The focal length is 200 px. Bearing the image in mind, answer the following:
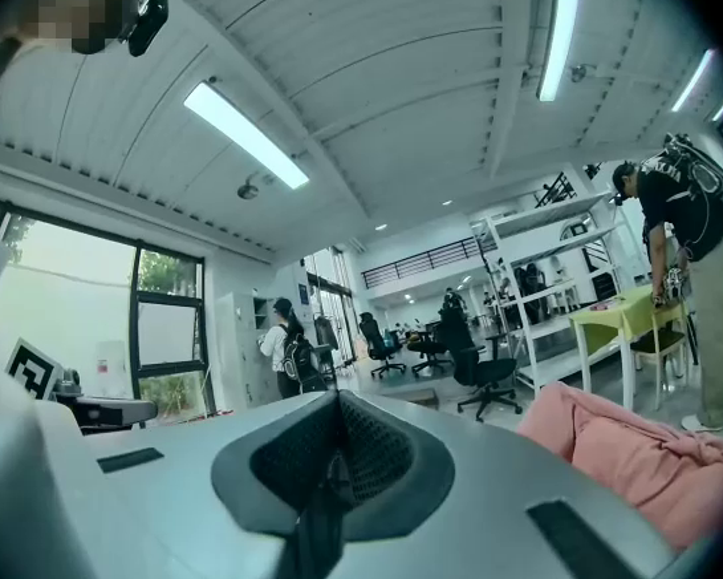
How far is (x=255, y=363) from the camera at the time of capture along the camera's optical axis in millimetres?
2057

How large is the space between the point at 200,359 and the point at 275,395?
3.683 ft

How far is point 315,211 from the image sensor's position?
107.57 inches

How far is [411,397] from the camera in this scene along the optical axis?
227.9cm

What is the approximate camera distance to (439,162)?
2.34 metres

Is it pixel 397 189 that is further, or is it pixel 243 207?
pixel 397 189

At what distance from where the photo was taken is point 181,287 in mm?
2134

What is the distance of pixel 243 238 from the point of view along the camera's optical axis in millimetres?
2846

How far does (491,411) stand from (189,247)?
412.3 cm

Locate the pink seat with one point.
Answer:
[634,457]

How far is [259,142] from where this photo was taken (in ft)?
3.92

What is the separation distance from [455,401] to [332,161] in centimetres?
303.3

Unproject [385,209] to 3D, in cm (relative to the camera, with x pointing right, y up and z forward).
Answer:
(37.8, 123.6, 298.6)

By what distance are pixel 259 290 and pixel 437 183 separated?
3258mm

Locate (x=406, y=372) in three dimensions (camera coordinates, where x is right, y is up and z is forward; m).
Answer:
(0.795, -1.425, 3.294)

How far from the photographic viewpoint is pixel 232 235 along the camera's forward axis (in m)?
2.66

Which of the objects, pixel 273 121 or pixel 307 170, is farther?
pixel 307 170

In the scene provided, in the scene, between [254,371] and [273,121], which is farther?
[254,371]
